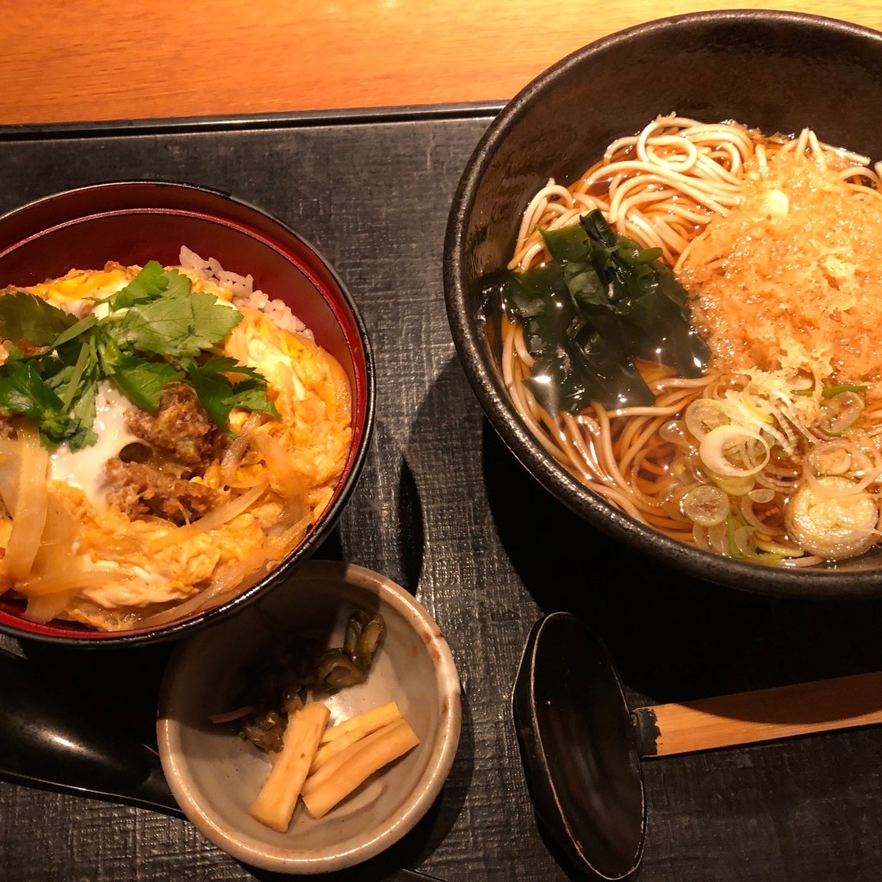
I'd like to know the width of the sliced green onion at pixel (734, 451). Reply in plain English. About 0.9 inches across.
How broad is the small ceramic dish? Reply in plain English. 3.7 inches or so.
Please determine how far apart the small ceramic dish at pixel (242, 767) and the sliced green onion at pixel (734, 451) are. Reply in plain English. Looks like 7.1 inches.
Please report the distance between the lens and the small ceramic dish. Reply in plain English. The depth is 12.6 inches.
